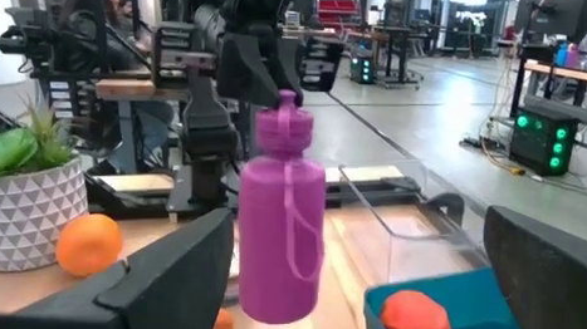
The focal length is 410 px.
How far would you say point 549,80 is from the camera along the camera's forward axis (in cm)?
339.4

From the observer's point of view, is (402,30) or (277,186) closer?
(277,186)

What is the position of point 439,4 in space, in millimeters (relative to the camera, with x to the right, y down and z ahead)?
(2077, -2282, 5598)

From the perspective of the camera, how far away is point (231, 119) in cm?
67.2

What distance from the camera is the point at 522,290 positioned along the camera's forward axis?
0.088 metres

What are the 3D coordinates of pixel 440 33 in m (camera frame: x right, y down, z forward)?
(2.166, -1.934, 5.802)

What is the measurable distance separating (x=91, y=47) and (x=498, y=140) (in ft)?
11.137

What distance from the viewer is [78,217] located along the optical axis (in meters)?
0.534

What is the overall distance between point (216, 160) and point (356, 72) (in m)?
5.853

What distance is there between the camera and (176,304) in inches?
3.01

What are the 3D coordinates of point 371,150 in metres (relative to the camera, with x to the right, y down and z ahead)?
(0.690, -0.129, 3.560)

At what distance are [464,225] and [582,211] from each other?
2474 millimetres

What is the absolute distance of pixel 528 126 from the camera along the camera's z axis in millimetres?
3240

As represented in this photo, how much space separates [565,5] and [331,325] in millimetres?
3923

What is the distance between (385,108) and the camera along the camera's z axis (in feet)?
16.340

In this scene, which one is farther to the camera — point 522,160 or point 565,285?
point 522,160

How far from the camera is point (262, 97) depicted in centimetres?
33.5

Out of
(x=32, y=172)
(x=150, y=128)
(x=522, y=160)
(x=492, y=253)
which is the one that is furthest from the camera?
(x=522, y=160)

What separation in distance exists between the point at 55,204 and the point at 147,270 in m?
0.540

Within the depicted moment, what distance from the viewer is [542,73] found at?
3.255m

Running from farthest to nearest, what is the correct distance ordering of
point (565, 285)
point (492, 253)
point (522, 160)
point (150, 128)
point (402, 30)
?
1. point (402, 30)
2. point (522, 160)
3. point (150, 128)
4. point (492, 253)
5. point (565, 285)

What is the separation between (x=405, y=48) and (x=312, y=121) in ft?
19.396

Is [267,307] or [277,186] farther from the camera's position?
[267,307]
